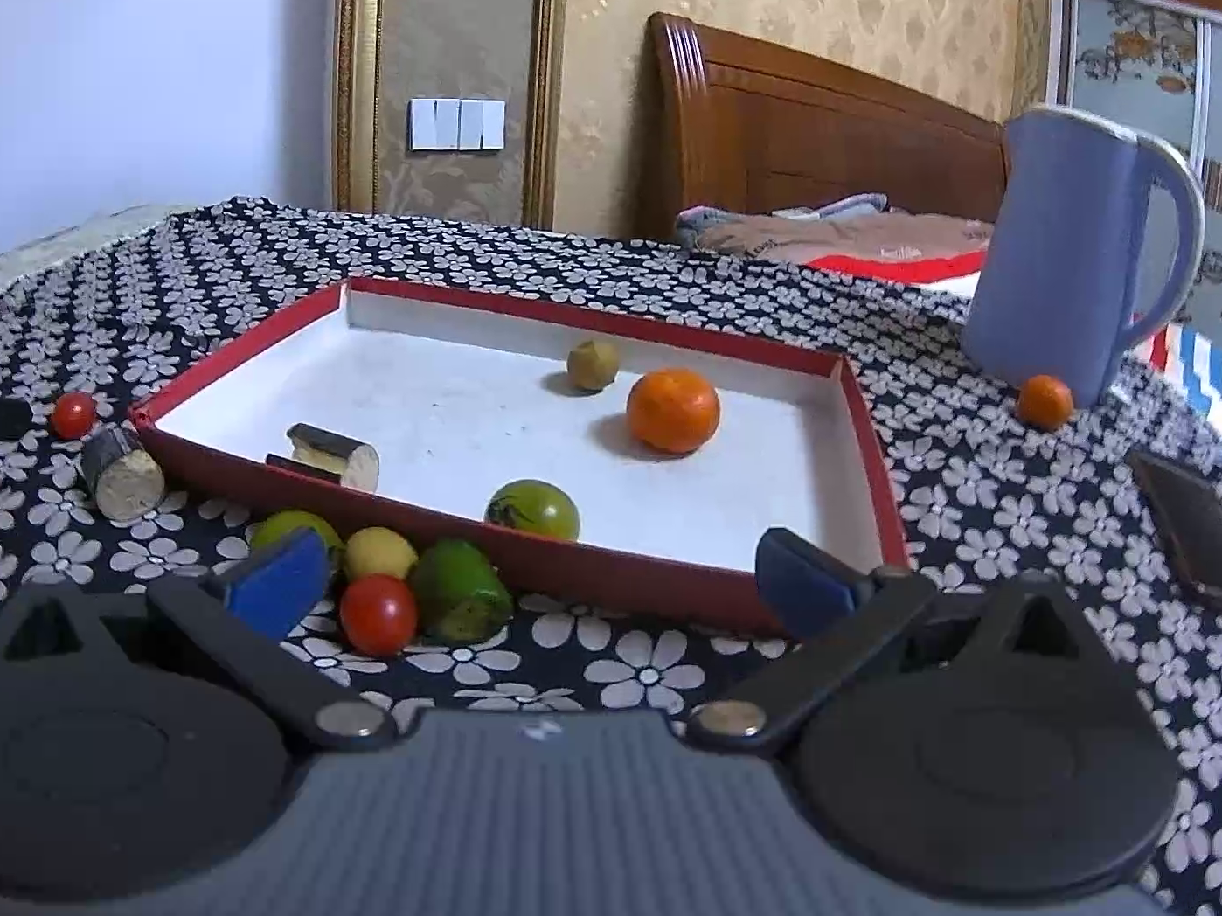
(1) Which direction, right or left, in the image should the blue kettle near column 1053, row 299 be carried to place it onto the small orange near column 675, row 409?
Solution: left
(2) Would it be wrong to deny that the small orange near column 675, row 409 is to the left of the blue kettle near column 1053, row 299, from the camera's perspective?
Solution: yes
